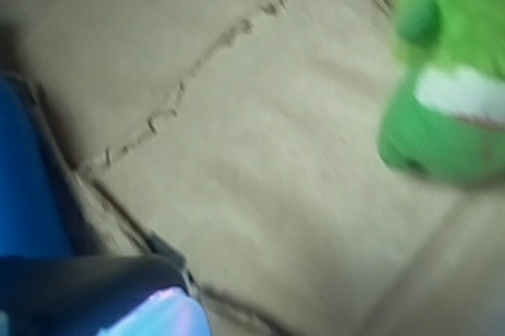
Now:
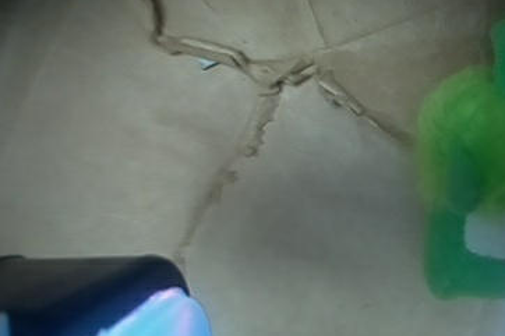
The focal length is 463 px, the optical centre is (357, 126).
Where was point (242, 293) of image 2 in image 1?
[220, 127]
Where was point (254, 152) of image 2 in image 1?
[273, 11]
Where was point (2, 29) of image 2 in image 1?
out of view
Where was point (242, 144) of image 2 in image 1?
[264, 0]
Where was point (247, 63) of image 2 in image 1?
out of view
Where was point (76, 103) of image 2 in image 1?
out of view
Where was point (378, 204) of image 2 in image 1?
[368, 81]
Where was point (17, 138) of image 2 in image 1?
out of view
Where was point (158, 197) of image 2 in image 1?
[183, 28]
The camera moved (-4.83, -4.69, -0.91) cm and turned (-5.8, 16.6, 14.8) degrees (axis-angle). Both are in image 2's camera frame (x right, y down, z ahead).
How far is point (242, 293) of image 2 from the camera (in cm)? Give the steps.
Match in image 1: (220, 127)
Lens distortion: small
With the camera's turn undone = (220, 127) rotated by (5.8, -16.6, -14.8) degrees = (56, 136)
Parallax in x = 56 − 242 = -186 px
Pixels from centre = 56 − 357 = -301 px
Depth = (focal length × move right − pixels from centre × move ahead) ÷ parallax = (463 × (-4.83) − (-301) × (-0.91)) ÷ (-186) = (-2236.29 − 273.91) ÷ (-186) = -2510.2 ÷ (-186) = 13.5 cm
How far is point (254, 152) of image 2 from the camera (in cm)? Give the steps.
Match in image 1: (273, 11)
Lens distortion: small
With the camera's turn undone = (273, 11) rotated by (5.8, -16.6, -14.8) degrees = (80, -8)
Parallax in x = 80 − 254 = -174 px
Pixels from centre = 80 − 357 = -277 px
Depth = (focal length × move right − pixels from centre × move ahead) ÷ parallax = (463 × (-4.83) − (-277) × (-0.91)) ÷ (-174) = (-2236.29 − 252.07) ÷ (-174) = -2488.36 ÷ (-174) = 14.3 cm
